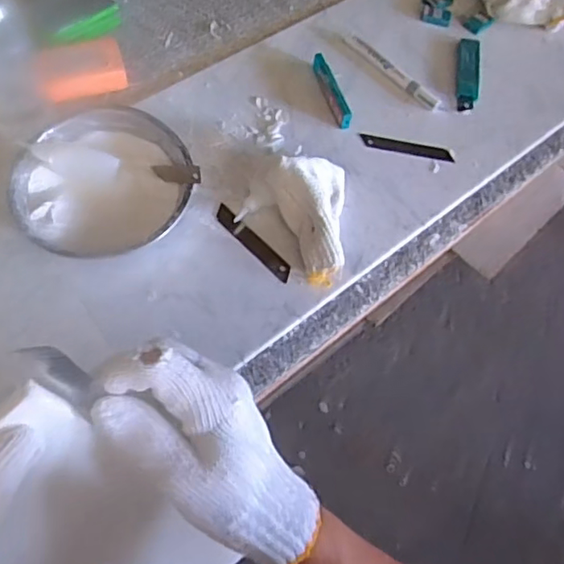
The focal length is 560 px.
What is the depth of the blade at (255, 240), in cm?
54.0
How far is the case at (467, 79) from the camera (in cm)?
67.5
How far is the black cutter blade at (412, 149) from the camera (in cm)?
61.9
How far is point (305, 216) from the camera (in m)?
0.510
